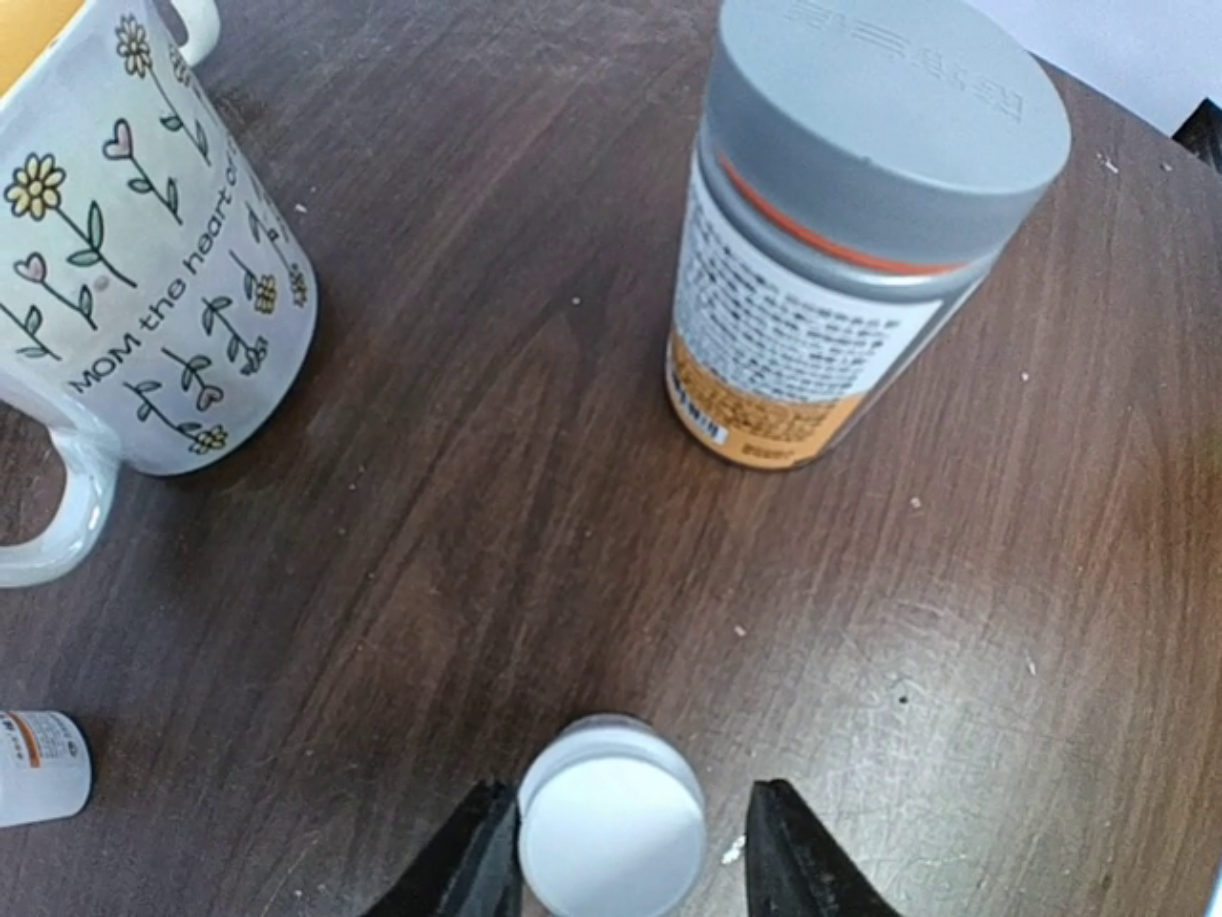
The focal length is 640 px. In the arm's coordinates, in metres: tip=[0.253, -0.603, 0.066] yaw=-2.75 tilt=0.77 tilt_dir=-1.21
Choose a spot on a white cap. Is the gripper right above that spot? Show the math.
White cap: pixel (613, 803)
Spot straight below the gripper: (636, 811)
Offset right in the picture ~ -0.004 m
Offset up in the picture ~ 0.003 m
Picture right, in the arm's axes = (cos(yaw), sin(yaw)) = (cos(-2.75), sin(-2.75)) = (-0.924, -0.382)
Picture up, in the arm's axes = (-sin(yaw), cos(yaw)) = (0.382, -0.924)
Move = offset right * picture right + offset up * picture up = -0.004 * (-0.924, -0.382) + 0.003 * (0.382, -0.924) = (0.005, -0.001) m
Target = tip + move = (0.253, -0.603) + (0.005, -0.001) = (0.258, -0.604) m
Length of the move = sqrt(0.005**2 + (-0.001)**2) = 0.005 m
Lined up (within 0.02 m)? 0.005 < 0.02, so yes
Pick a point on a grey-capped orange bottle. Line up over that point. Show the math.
Grey-capped orange bottle: pixel (884, 138)
Spot straight below the gripper: (636, 811)
Offset right in the picture ~ 0.026 m
Offset up in the picture ~ 0.076 m
Picture right, in the arm's axes = (cos(yaw), sin(yaw)) = (cos(-2.75), sin(-2.75)) = (-0.924, -0.382)
Picture up, in the arm's axes = (-sin(yaw), cos(yaw)) = (0.382, -0.924)
Move = offset right * picture right + offset up * picture up = 0.026 * (-0.924, -0.382) + 0.076 * (0.382, -0.924) = (0.005, -0.080) m
Target = tip + move = (0.253, -0.603) + (0.005, -0.080) = (0.258, -0.683) m
Length of the move = sqrt(0.005**2 + (-0.080)**2) = 0.080 m
Lined up already (within 0.02 m)? 0.080 >= 0.02, so no
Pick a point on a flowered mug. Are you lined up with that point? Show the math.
Flowered mug: pixel (159, 297)
Spot straight below the gripper: (636, 811)
Offset right in the picture ~ -0.097 m
Offset up in the picture ~ 0.088 m
Picture right, in the arm's axes = (cos(yaw), sin(yaw)) = (cos(-2.75), sin(-2.75)) = (-0.924, -0.382)
Picture up, in the arm's axes = (-sin(yaw), cos(yaw)) = (0.382, -0.924)
Move = offset right * picture right + offset up * picture up = -0.097 * (-0.924, -0.382) + 0.088 * (0.382, -0.924) = (0.123, -0.044) m
Target = tip + move = (0.253, -0.603) + (0.123, -0.044) = (0.376, -0.647) m
Length of the move = sqrt(0.123**2 + (-0.044)**2) = 0.131 m
Lined up (within 0.02 m)? 0.131 >= 0.02, so no
